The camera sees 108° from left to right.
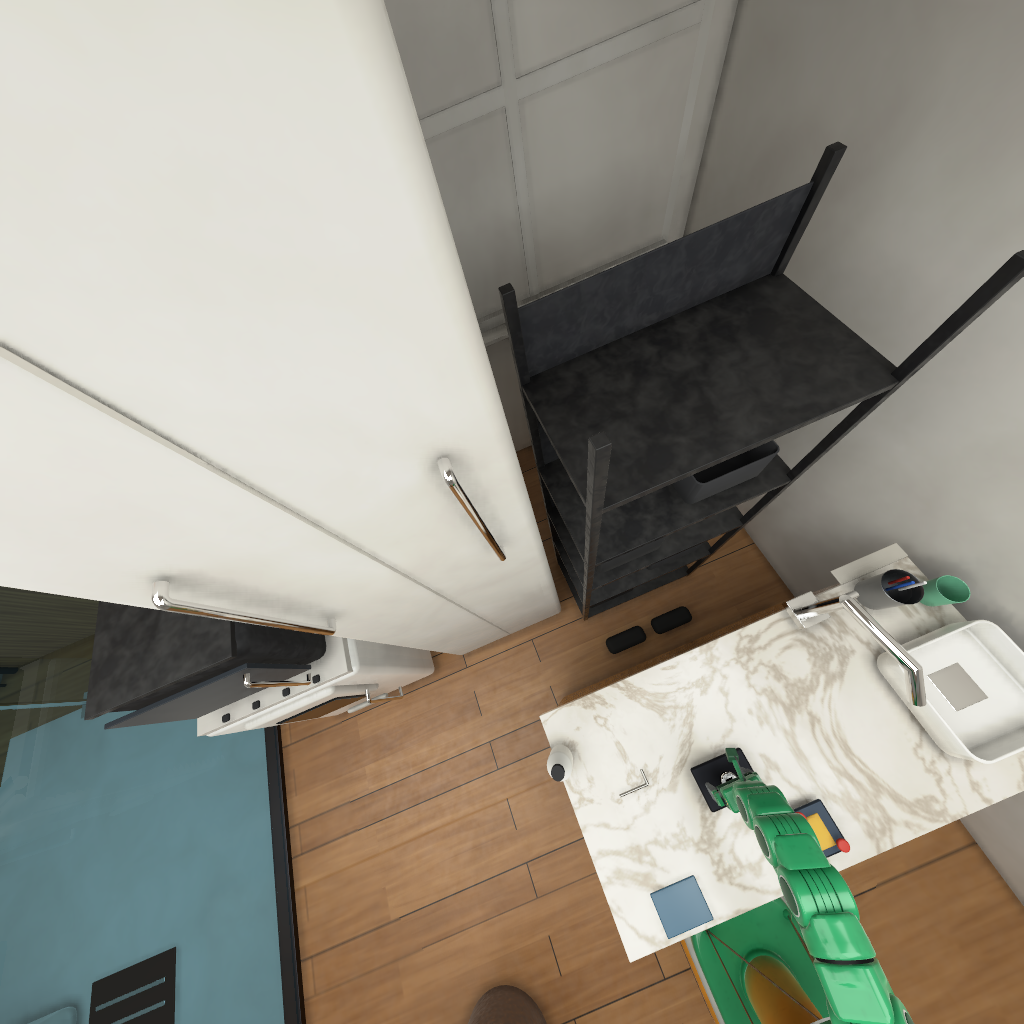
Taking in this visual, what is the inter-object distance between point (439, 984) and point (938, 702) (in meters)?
2.24

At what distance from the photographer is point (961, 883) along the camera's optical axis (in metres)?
1.49

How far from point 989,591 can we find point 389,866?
2630 mm

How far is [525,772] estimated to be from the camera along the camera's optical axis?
1.88 m

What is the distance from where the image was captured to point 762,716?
111.4cm

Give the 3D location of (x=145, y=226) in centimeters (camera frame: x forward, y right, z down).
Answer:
(23.3, -23.1, -18.0)

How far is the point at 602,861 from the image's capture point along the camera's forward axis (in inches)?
41.13

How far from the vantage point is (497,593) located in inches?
50.46

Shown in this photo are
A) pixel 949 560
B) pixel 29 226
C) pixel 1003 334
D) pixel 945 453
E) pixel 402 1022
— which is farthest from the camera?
pixel 402 1022

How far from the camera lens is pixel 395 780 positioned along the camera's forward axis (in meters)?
1.97

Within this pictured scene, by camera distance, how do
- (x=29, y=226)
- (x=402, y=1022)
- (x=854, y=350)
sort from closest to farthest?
(x=29, y=226), (x=854, y=350), (x=402, y=1022)

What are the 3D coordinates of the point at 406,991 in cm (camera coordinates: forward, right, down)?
(163.6, -46.6, 211.9)

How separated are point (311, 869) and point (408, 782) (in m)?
0.61

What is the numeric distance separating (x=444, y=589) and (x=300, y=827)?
1.95m

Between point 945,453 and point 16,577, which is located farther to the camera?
point 945,453

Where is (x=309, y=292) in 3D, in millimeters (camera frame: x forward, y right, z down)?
(298, -163, -176)

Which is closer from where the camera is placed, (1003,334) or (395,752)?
(1003,334)

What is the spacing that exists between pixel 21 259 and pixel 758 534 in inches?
98.66

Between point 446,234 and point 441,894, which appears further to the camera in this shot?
point 441,894

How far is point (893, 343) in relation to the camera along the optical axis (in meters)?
1.08

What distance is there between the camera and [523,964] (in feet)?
5.28

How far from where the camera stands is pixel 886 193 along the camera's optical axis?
959 millimetres

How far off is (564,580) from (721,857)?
1.36 meters
